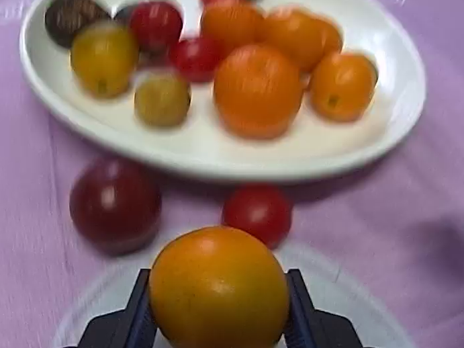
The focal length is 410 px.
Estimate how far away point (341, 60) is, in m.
0.215
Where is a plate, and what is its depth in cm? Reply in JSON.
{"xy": [398, 121], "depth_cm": 21.1}
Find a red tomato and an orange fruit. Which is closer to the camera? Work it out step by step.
Red tomato: pixel (256, 211), depth ≈ 16.9 cm
Orange fruit: pixel (217, 299), depth ≈ 9.4 cm
Depths: 9.4 < 16.9
Closer: orange fruit
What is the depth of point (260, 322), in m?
0.096
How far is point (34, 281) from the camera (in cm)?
16.3
